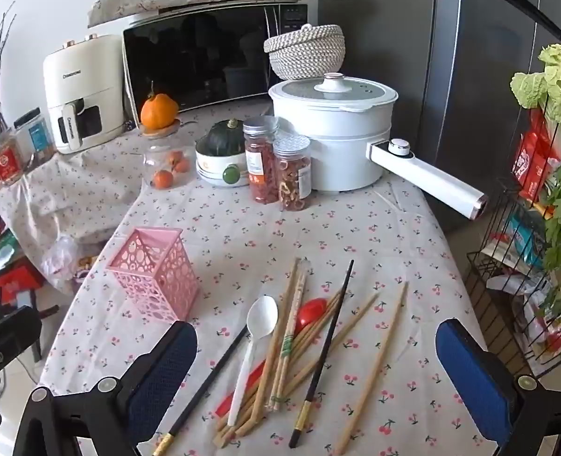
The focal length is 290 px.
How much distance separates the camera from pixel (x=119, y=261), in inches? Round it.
~12 in

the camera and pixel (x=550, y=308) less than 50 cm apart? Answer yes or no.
yes

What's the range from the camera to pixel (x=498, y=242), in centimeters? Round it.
~40 cm

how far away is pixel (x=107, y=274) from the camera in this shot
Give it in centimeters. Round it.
~41 cm

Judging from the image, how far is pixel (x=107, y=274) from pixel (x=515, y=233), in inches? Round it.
~26 in

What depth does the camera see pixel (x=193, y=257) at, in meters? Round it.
~0.43 m

